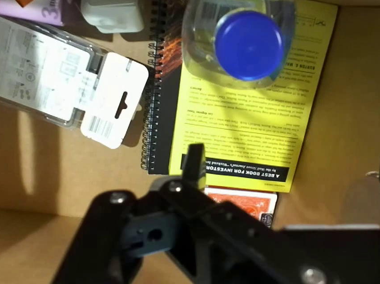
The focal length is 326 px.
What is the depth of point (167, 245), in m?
0.116
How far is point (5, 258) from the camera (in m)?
0.342
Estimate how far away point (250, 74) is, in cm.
14.3
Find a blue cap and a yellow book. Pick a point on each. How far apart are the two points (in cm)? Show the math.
Blue cap: pixel (250, 46), depth ≈ 13.8 cm
Yellow book: pixel (241, 133), depth ≈ 34.9 cm
Gap in the image plane ≈ 4.2 cm
Depth gap = 34.9 − 13.8 = 21.1 cm
Distance = √(gap in the image plane² + depth gap²) = √(4.2² + 21.1²) = 21.5 cm
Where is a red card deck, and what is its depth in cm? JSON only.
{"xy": [245, 200], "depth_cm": 40.8}
